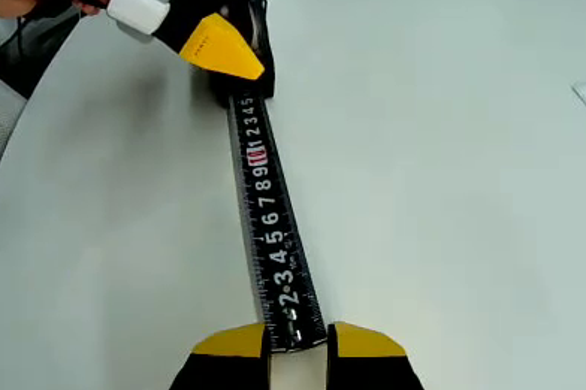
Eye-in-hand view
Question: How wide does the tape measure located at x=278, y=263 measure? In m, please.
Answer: 0.023 meters

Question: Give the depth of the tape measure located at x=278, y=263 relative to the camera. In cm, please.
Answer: 12.4 centimeters

